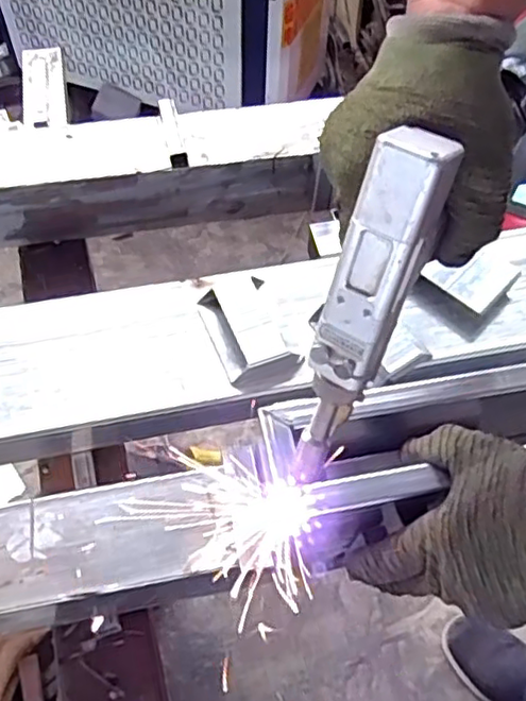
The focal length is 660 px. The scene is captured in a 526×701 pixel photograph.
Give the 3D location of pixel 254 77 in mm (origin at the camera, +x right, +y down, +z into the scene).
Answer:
(-22, -702, 1607)

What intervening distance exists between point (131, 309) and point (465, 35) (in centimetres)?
44.1

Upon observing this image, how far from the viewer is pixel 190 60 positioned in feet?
5.24

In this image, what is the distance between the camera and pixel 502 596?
0.41 meters

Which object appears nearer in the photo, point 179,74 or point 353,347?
point 353,347

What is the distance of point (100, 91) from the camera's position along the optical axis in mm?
1760

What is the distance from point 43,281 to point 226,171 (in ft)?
0.83

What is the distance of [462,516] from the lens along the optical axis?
0.41m

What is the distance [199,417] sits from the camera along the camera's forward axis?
25.07 inches

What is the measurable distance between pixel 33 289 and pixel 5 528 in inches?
12.89

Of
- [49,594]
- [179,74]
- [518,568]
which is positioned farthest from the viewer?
[179,74]

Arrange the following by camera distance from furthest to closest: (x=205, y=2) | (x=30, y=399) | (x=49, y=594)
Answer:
(x=205, y=2) > (x=30, y=399) > (x=49, y=594)

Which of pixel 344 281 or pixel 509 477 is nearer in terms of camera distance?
pixel 344 281

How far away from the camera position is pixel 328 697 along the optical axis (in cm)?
116.9

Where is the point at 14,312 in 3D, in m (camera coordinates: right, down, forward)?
(-0.250, -0.040, 0.658)

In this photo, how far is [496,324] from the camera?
0.68 meters

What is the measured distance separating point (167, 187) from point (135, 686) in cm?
48.9

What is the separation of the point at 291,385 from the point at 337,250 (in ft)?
0.60

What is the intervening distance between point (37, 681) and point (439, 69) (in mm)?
1115

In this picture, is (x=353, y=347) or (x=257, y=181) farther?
(x=257, y=181)

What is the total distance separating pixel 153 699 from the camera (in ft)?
1.89

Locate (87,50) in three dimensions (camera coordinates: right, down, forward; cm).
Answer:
(-47.4, -81.0, 167.2)

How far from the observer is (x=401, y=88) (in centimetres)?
32.2
